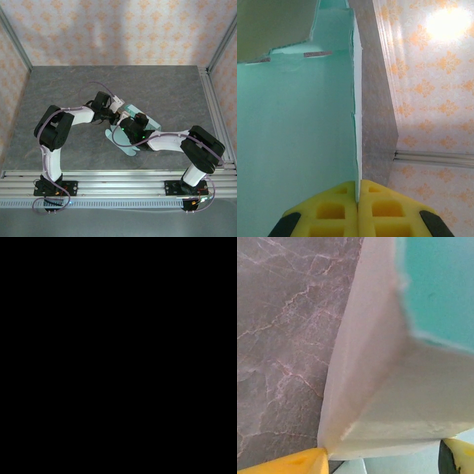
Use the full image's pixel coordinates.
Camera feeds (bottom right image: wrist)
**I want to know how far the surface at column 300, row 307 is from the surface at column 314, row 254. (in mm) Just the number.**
36

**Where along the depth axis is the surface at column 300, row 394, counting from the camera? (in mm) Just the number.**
124

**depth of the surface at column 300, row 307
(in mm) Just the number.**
139

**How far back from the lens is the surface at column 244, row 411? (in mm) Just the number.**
116

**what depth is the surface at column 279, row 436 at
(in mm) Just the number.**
116

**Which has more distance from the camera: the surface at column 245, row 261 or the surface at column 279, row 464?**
surface at column 245, row 261

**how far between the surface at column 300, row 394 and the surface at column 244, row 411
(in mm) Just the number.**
24

